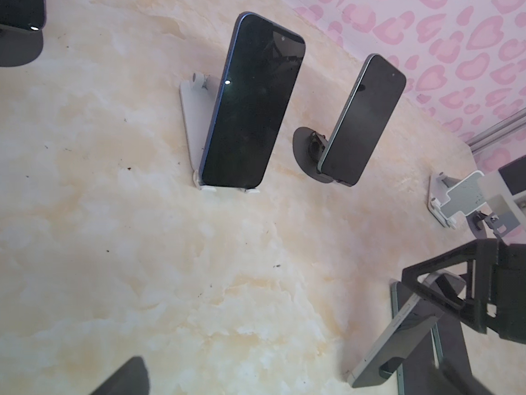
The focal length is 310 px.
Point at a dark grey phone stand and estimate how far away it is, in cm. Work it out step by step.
Location: (310, 142)
Opposite edges: (306, 127), (316, 179)
Apparent size = sqrt((316 - 306)**2 + (179 - 127)**2) = 53 px
Physical size ~ 7.9 cm
Distance from the camera = focal length * physical size / apparent size = 310 * 7.9 / 53 = 46.2 cm
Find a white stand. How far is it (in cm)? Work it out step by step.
Location: (198, 91)
Opposite edges: (197, 186), (199, 72)
Apparent size = sqrt((199 - 197)**2 + (186 - 72)**2) = 114 px
Physical size ~ 12.2 cm
Distance from the camera = focal length * physical size / apparent size = 310 * 12.2 / 114 = 33.2 cm
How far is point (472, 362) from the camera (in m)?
0.482
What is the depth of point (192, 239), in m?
0.286
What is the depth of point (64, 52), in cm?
28.1
